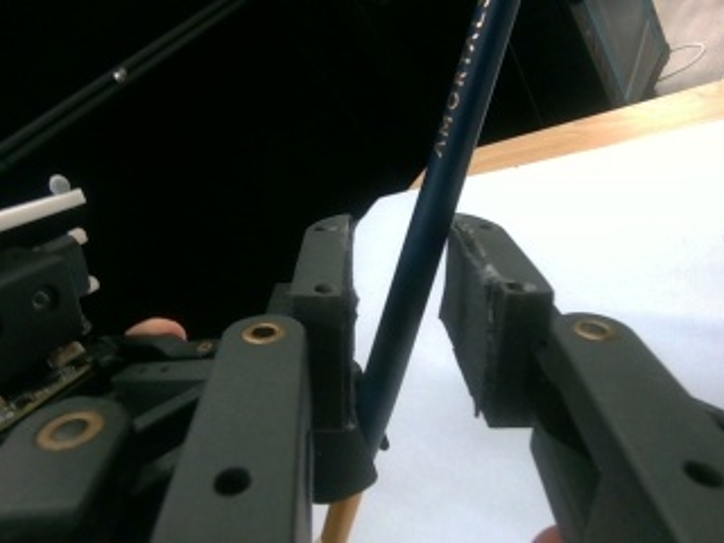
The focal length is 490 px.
Operator: Could you tell me how far apart the point at (401, 211) and the point at (693, 173) really are? No need to be exact. Use a full sentence.
Robot: The direct distance between the point at (401, 211) and the point at (693, 173) works out to 283 millimetres.
Operator: Does the camera see the point at (573, 109) at a greater distance than the point at (26, 143)?
Robot: yep
Operator: Which has the lower depth value, the point at (136, 410) or the point at (421, 503)? Use a full sentence.
Robot: Out of the point at (136, 410) and the point at (421, 503), closest to the camera is the point at (136, 410).
Operator: Is the point at (401, 211) more distant from the camera than 230 millimetres?
Robot: yep
Operator: How far is the point at (693, 173) from me, looking through this camera? No need to be exact. Use a full sentence.
Robot: Measured from the camera, the point at (693, 173) is 304 millimetres away.
